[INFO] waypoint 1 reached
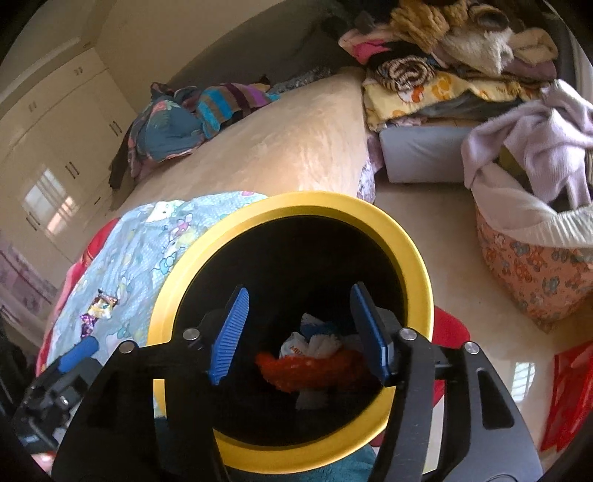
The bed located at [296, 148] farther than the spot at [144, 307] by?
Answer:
8.4 in.
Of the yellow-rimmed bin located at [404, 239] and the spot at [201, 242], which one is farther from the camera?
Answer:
The spot at [201, 242].
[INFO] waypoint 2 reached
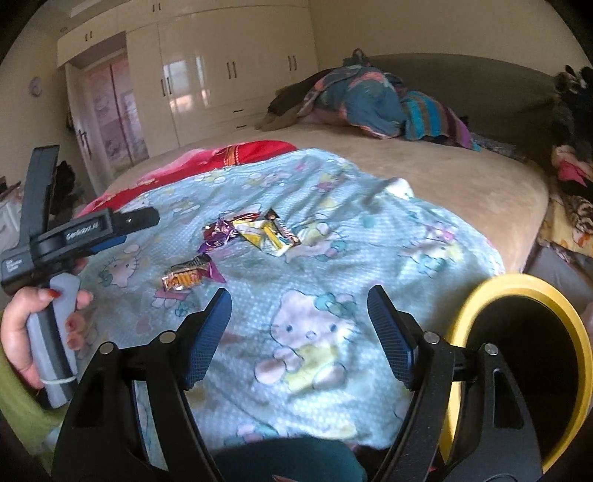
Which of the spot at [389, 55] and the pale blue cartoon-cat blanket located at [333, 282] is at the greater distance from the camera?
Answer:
The spot at [389, 55].
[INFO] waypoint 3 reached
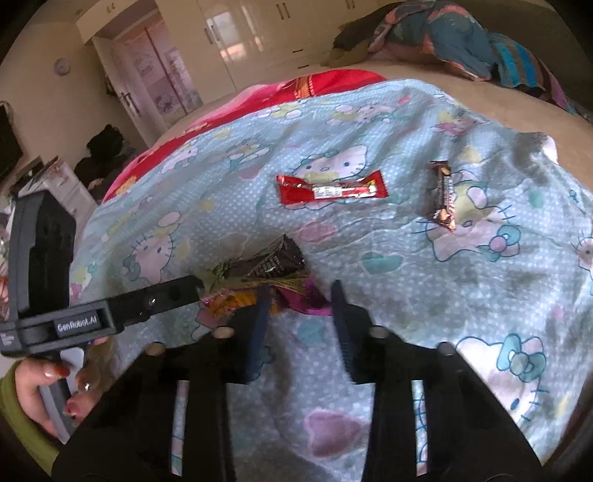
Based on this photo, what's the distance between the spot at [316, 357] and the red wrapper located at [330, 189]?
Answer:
6.0 in.
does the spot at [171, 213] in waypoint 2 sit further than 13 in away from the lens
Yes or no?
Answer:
Yes.
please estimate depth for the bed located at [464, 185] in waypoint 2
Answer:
19.0 in.
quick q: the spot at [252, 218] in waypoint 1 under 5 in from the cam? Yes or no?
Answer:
No.
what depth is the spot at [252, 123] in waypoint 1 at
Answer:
31.8 in.
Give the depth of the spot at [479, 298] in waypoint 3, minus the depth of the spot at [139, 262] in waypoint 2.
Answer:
-8.4 in.
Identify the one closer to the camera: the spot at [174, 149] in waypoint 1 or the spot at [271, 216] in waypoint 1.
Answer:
The spot at [271, 216] in waypoint 1.
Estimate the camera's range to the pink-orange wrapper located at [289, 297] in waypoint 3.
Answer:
4.8 in.
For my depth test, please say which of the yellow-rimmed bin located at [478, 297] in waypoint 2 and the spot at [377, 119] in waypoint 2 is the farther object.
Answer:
The spot at [377, 119] in waypoint 2.
